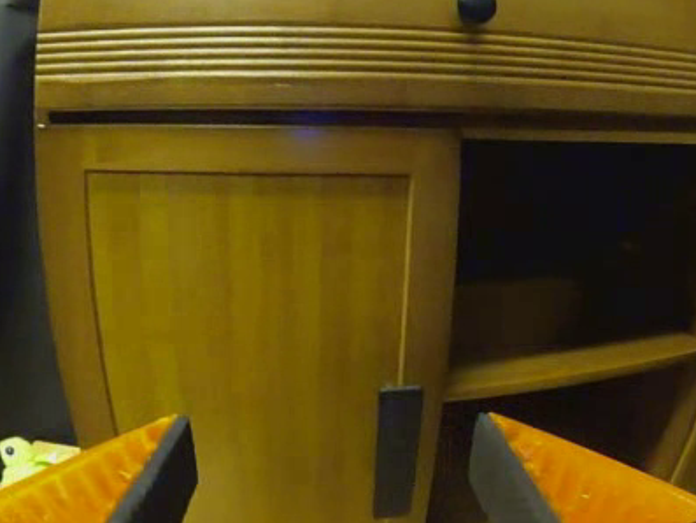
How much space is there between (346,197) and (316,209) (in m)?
0.020

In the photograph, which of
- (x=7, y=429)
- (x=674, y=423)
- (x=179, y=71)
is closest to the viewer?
(x=179, y=71)

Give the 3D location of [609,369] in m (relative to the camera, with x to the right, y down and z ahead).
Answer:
(0.211, 0.107, 0.419)

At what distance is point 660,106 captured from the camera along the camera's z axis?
333mm

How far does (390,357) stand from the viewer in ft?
1.246

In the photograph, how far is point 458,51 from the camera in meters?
0.313

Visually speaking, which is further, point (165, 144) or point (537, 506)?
point (165, 144)

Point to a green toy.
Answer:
(27, 451)

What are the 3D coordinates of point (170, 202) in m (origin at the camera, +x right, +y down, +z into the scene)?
(-0.109, -0.039, 0.332)

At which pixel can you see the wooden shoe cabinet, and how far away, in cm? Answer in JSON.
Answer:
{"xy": [398, 55], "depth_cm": 30.9}

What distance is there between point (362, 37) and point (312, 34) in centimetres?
2.9

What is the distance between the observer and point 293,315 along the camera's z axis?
1.191 ft

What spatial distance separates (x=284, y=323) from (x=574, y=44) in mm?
280

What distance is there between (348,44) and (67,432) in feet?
2.748

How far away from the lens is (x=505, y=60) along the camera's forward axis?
31.6cm

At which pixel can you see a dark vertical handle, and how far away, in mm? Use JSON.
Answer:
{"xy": [398, 448], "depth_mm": 396}

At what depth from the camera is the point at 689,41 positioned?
1.063 feet

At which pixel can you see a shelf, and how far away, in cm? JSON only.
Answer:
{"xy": [574, 364], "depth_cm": 43.5}

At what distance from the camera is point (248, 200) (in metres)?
0.336

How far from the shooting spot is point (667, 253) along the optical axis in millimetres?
495
